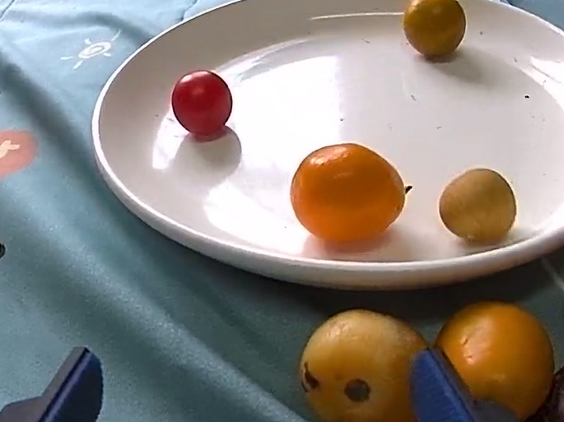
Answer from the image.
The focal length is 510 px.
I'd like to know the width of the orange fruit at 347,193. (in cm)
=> about 3.9cm
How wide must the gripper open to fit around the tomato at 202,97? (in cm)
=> about 3.1cm
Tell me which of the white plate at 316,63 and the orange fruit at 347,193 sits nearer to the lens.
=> the orange fruit
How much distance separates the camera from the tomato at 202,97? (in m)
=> about 0.232m
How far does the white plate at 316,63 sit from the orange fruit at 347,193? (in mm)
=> about 148mm
